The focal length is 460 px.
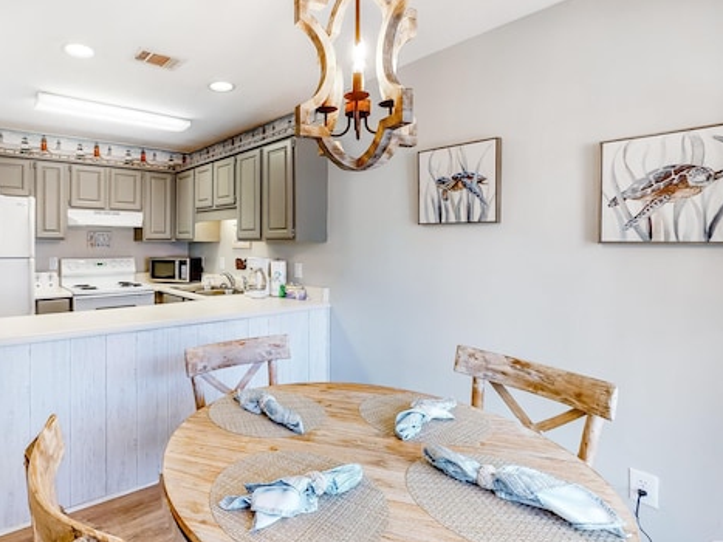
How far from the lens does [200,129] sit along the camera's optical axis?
3.84 m

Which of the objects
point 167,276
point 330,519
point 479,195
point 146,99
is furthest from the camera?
point 167,276

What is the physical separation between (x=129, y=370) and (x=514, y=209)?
2045mm

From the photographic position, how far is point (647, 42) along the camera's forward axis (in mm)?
1846

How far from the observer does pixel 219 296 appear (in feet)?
11.8

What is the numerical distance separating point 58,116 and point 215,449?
11.1 ft

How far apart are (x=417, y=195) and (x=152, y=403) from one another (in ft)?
5.98

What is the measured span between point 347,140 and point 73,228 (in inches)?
120

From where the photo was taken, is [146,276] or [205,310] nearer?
[205,310]

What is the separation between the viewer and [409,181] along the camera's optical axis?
105 inches

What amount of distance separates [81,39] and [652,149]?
103 inches

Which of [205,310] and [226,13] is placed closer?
[226,13]

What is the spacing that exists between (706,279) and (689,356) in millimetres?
285

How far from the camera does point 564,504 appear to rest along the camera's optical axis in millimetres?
921

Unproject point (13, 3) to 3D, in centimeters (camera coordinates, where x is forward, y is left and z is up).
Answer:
(185, 151, 116)

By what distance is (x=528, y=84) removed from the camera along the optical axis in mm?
2167

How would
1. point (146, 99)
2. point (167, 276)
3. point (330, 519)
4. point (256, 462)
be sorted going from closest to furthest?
point (330, 519) < point (256, 462) < point (146, 99) < point (167, 276)

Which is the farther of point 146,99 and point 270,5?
point 146,99

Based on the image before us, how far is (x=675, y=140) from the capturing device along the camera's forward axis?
1760 millimetres

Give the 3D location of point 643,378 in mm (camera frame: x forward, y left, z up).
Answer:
(1874, -1081, -419)

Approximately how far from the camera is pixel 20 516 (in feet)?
6.21

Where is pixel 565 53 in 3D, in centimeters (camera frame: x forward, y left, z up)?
(205, -86, 93)

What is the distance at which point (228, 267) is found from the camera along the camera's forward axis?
14.3 feet
